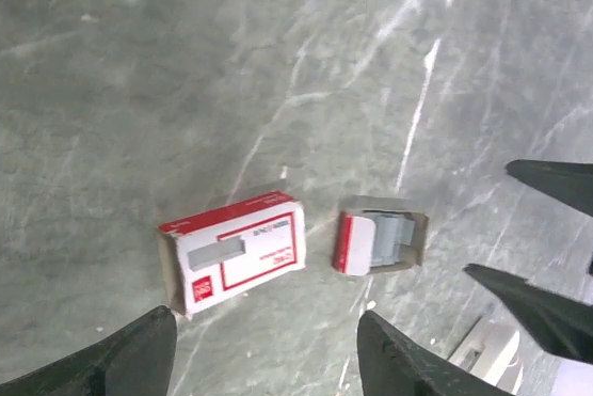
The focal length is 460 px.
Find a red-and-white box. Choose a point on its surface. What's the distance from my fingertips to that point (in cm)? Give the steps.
Where the fingertips would meet: pixel (264, 313), depth ≈ 14.9 cm
Red-and-white box: pixel (233, 246), depth ≈ 20.3 cm
Forward = object depth - fingertip depth = 20.3 - 14.9 = 5.4 cm
Right of the fingertips ≈ -1.6 cm
Down from the fingertips ≈ -2.3 cm
Distance = √(forward² + right² + down²) = √(5.4² + (-1.6)² + (-2.3)²) = 6.1 cm
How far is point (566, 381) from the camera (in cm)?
78.6
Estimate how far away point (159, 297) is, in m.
0.203
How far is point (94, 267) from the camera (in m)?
0.180
